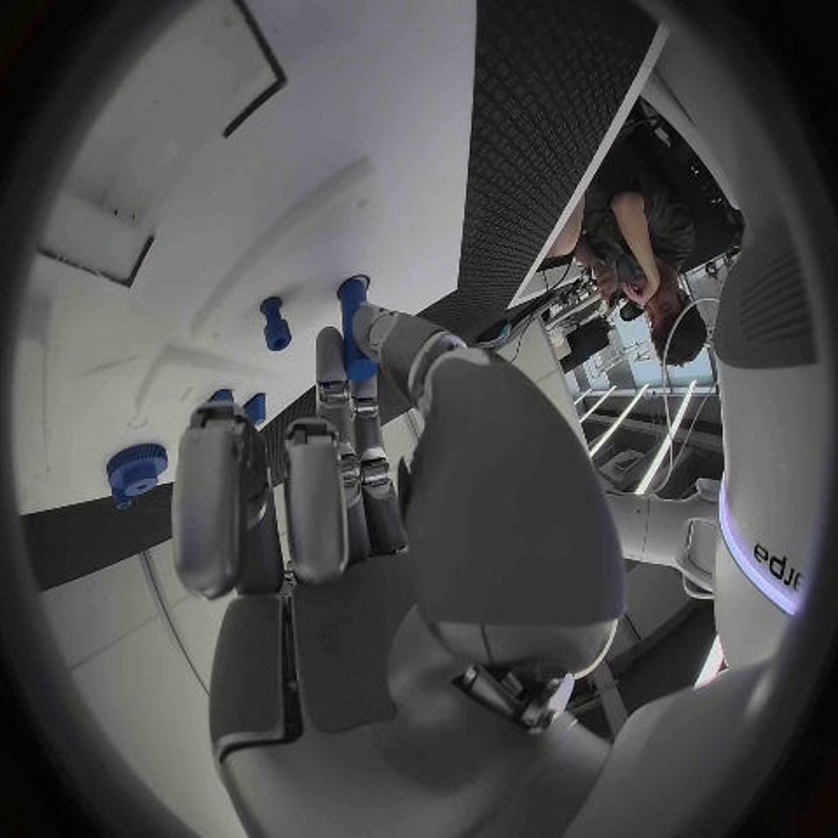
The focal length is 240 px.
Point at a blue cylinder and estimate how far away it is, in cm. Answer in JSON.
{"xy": [278, 332], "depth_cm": 10.4}
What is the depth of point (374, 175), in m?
0.078
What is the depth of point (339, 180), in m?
0.072
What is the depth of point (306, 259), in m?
0.098
